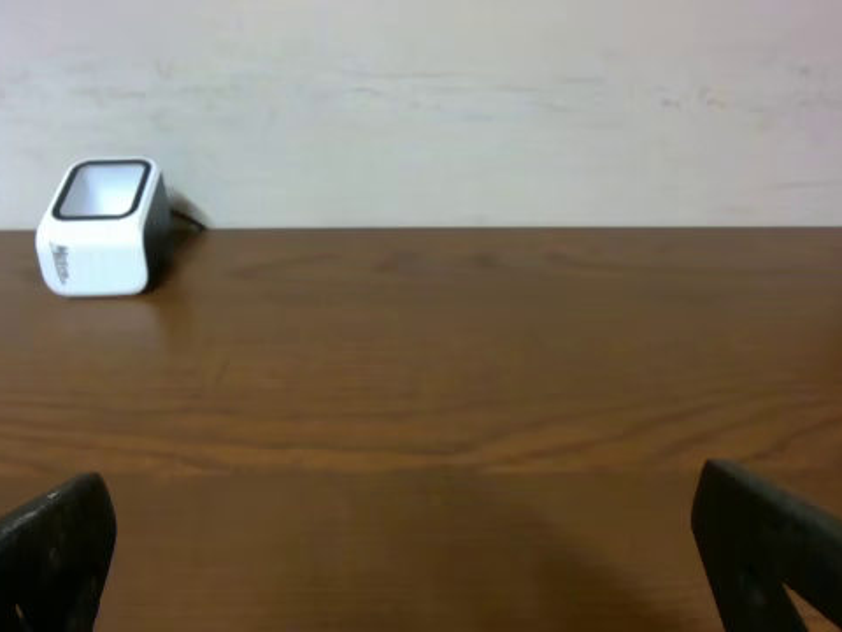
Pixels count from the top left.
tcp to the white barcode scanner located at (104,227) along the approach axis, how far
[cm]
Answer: 37 centimetres
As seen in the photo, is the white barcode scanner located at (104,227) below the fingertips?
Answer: No
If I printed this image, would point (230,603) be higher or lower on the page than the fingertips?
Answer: Lower
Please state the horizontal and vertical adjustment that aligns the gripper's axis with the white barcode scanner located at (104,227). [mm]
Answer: Left 237 millimetres and down 56 millimetres
